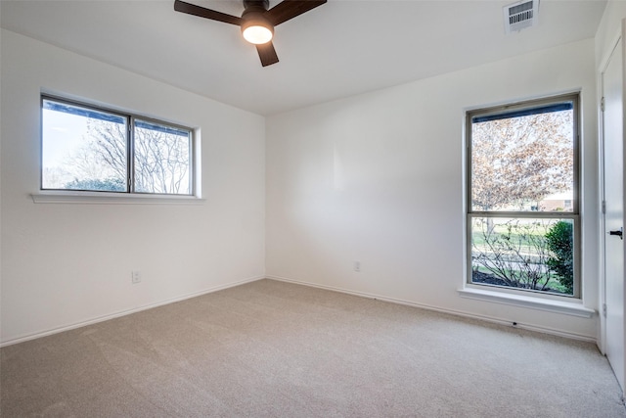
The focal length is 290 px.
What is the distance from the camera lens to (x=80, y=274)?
2.68 metres

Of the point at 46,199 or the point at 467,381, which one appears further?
the point at 46,199

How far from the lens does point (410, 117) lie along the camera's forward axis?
3.25 metres

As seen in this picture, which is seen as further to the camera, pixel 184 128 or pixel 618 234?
pixel 184 128

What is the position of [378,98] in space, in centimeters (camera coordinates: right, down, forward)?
(78, -133, 348)

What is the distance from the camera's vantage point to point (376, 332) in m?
2.55

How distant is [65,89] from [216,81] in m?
1.36

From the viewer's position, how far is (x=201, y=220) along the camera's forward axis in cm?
370

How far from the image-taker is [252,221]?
4391 millimetres

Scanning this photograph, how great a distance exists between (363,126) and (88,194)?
118 inches

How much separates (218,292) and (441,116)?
3.37m

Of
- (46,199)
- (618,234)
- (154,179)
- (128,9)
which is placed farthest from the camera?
(154,179)

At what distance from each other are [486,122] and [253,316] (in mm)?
3077

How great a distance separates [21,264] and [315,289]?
2.95 m

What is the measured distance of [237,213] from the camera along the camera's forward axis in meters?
4.15

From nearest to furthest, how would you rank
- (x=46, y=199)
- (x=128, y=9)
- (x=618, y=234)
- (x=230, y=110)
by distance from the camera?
(x=618, y=234) → (x=128, y=9) → (x=46, y=199) → (x=230, y=110)

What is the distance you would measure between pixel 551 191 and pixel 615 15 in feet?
4.47

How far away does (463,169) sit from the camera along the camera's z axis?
296 centimetres

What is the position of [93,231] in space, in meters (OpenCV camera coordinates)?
(-2.10, 0.21, 2.76)

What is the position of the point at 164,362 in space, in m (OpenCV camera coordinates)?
(-1.05, 1.08, 2.04)

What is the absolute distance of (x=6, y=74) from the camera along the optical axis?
2.30 meters

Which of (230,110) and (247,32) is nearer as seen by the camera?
(247,32)

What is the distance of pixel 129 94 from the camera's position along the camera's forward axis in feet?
9.85
